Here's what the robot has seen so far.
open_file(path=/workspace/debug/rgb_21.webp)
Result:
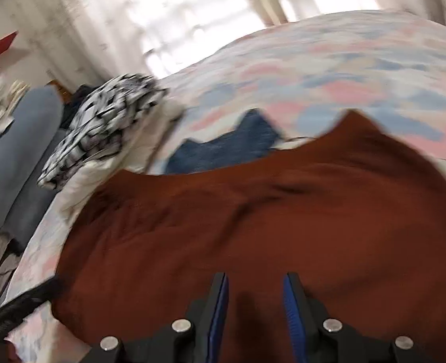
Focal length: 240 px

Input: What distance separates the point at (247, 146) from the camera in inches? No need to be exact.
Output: 12
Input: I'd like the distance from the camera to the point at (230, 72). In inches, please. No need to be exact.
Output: 26
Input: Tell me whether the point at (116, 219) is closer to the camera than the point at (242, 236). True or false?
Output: false
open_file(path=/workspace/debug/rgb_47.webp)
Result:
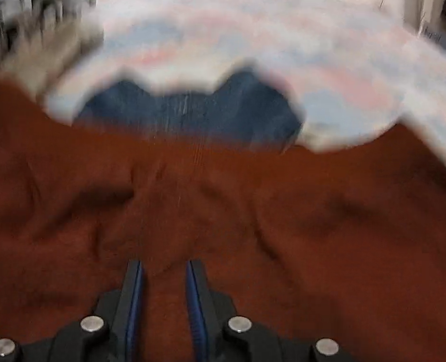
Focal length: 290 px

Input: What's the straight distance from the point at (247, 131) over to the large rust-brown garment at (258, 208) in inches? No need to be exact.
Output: 4
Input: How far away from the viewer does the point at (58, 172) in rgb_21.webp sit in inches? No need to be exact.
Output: 18
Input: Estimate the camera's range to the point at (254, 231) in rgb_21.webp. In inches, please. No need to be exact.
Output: 8
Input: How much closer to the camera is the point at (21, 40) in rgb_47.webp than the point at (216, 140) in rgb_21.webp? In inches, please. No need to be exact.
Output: 6
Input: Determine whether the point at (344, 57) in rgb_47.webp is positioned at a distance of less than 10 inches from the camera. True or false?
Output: false
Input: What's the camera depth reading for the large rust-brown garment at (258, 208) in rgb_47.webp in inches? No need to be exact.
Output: 6
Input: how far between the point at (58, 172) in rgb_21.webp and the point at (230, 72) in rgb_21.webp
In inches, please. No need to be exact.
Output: 20
